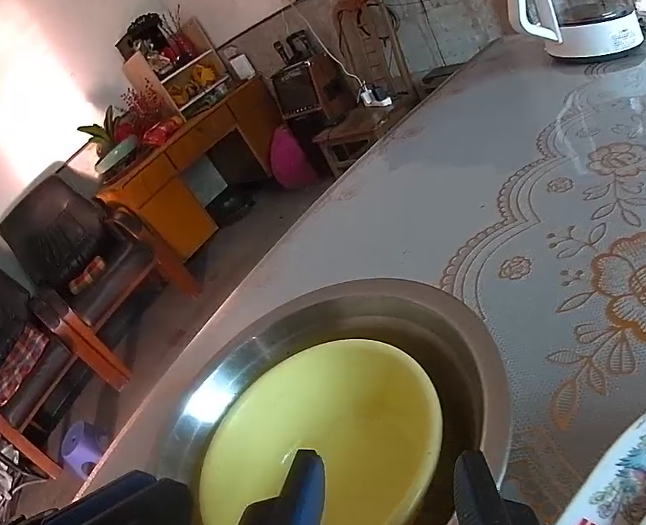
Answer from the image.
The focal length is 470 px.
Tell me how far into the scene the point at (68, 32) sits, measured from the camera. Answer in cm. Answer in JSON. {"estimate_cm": 256.8}
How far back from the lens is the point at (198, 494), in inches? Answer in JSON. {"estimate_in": 7.5}
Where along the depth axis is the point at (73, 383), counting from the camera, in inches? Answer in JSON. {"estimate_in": 96.3}
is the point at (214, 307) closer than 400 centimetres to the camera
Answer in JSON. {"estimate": true}
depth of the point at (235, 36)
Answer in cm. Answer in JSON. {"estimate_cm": 276.7}
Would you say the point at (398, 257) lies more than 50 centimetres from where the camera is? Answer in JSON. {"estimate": false}
